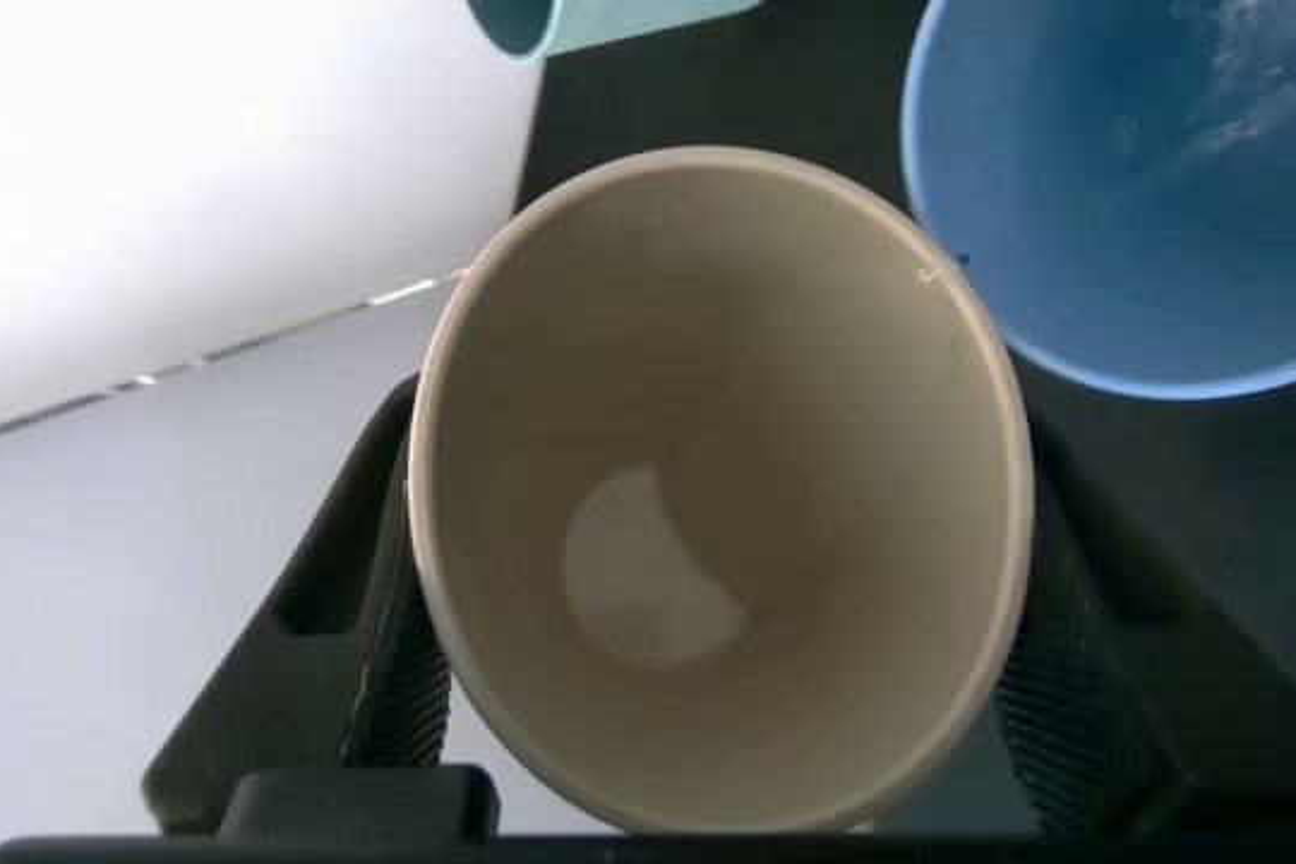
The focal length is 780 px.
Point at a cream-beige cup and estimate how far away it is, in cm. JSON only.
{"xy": [625, 622], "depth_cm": 13.4}
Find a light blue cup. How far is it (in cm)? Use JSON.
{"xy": [1158, 142], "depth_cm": 17.0}
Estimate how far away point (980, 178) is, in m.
0.15
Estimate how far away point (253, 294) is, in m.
0.48
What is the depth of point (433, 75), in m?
0.41
